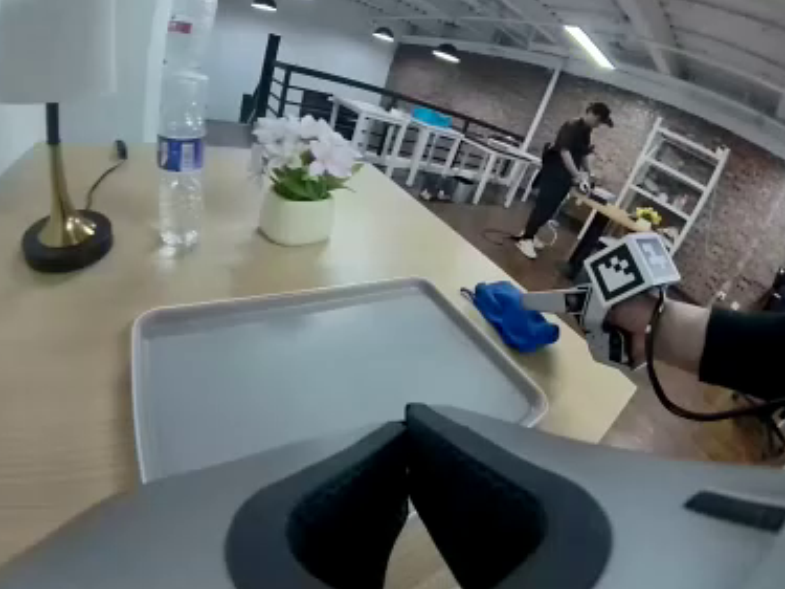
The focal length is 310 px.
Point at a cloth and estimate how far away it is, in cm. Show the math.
Pixel: (518, 317)
Edges: (478, 283), (542, 347)
Apparent size = √((542 − 478)² + (347 − 283)²) = 91 px
Real size ≈ 14.2 cm
Distance = focal length × real size ÷ apparent size = 310 × 14.2 ÷ 91 = 48.4 cm
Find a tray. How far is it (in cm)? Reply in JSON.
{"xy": [321, 353], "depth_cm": 32.4}
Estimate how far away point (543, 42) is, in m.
4.712
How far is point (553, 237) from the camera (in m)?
3.562
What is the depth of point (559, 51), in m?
4.542
